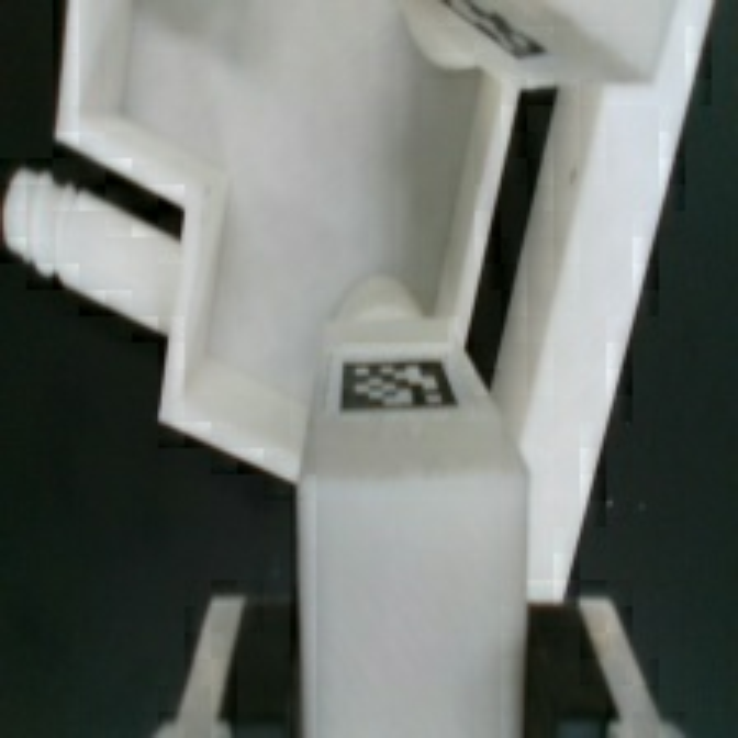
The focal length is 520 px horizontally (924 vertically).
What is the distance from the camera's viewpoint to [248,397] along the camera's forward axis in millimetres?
149

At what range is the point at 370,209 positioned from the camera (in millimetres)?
152

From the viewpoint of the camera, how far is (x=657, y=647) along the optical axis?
17.8cm

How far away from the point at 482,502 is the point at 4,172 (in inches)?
5.88

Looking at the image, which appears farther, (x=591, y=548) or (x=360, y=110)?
(x=591, y=548)

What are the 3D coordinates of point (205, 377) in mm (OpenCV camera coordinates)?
(-47, 2, 147)

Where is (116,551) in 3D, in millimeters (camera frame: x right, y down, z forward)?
(-82, 34, 167)

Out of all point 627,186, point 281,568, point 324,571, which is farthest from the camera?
point 281,568

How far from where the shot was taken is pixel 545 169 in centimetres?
15.0

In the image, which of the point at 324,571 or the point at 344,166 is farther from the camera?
the point at 344,166

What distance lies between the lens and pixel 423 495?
0.066 metres

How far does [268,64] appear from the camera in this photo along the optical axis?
145 mm

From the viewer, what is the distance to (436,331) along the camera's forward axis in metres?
0.107

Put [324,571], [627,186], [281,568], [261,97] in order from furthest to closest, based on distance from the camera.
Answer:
[281,568], [261,97], [627,186], [324,571]

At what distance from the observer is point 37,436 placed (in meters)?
0.160

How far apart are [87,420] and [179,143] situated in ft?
0.187

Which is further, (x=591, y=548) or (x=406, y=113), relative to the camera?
(x=591, y=548)

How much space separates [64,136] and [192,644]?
0.099m

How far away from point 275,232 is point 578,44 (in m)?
0.100

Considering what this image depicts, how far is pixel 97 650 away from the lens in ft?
0.564

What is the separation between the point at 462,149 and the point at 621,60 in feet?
0.284

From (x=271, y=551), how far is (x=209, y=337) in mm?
44

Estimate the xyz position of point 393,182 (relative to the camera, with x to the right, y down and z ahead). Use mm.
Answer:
(6, -30, 151)
